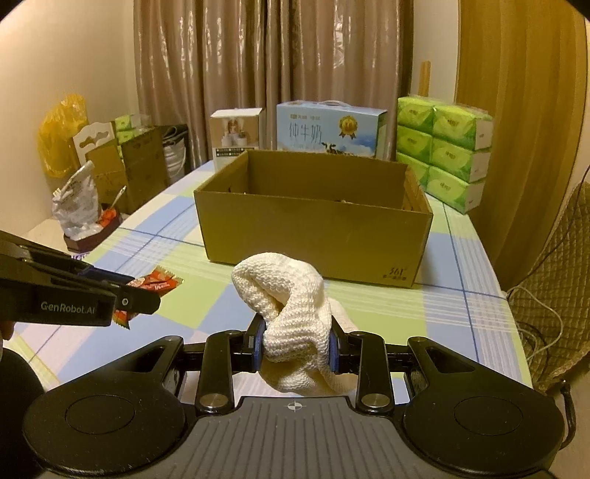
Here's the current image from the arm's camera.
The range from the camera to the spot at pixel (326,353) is 10.8 cm.
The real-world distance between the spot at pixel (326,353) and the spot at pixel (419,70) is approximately 131.7 cm.
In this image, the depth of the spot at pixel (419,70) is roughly 93.9 cm.
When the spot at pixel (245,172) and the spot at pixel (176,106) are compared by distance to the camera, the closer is the spot at pixel (245,172).
